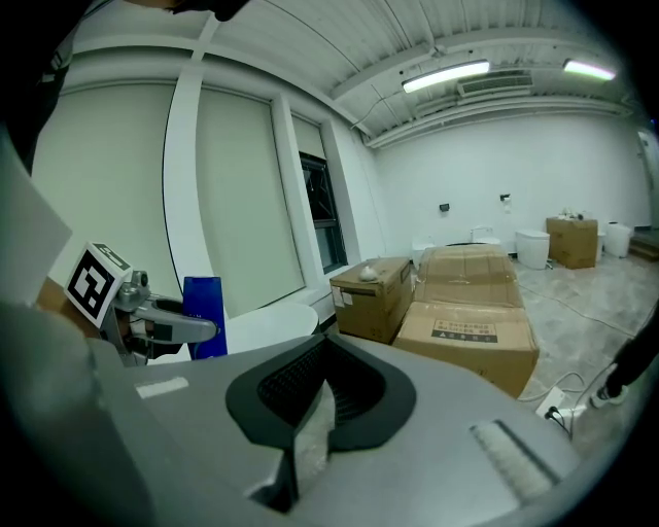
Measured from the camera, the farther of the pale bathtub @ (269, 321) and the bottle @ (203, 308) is the pale bathtub.
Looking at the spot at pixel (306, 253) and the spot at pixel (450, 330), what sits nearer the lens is the spot at pixel (450, 330).
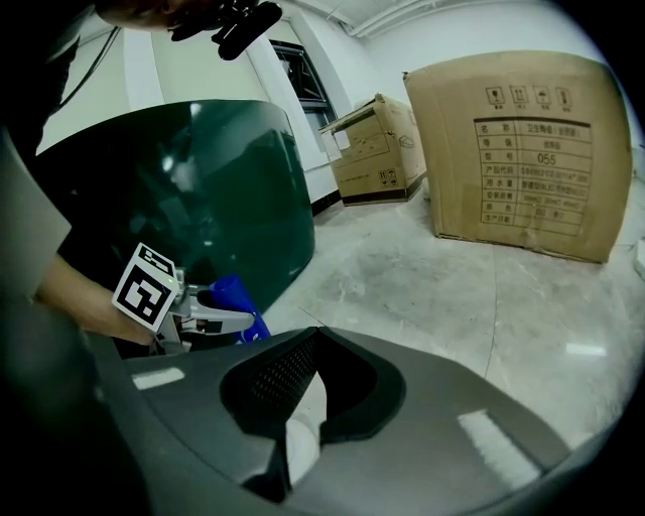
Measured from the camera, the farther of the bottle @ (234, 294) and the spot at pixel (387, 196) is the spot at pixel (387, 196).
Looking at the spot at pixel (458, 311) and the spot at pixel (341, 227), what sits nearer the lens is the spot at pixel (458, 311).
